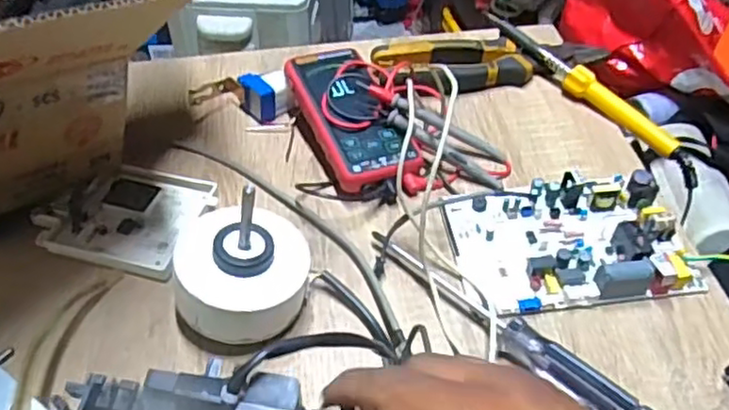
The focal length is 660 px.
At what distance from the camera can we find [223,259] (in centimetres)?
42.9

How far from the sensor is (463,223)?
52.0 cm

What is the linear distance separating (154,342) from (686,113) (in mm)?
907

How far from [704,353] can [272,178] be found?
34.8cm

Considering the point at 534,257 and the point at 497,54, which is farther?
the point at 497,54

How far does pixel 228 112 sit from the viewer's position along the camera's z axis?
0.619 m

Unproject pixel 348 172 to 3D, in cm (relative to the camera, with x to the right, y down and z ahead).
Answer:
(-1.3, -2.7, 52.6)

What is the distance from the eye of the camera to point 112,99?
479 mm

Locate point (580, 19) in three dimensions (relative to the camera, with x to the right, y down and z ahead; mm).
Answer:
(366, -315, 1109)

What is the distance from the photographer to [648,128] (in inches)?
23.21

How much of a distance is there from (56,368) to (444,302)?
0.886 ft

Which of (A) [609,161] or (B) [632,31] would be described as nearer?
(A) [609,161]

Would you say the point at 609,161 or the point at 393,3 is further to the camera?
the point at 393,3

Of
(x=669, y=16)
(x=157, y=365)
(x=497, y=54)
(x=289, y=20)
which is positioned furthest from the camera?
(x=289, y=20)

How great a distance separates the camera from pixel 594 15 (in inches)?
42.62

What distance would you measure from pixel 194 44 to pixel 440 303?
85.5 centimetres

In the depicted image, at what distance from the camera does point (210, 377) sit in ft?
1.099

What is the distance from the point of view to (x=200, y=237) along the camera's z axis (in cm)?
44.7

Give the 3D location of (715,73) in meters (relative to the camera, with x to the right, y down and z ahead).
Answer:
(0.507, -0.191, 0.953)

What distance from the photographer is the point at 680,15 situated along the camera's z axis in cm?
92.3

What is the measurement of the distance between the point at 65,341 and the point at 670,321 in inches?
16.59

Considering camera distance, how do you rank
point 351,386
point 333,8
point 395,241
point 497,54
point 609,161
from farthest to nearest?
point 333,8 > point 497,54 > point 609,161 > point 395,241 > point 351,386

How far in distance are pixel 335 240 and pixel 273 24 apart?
0.725 m
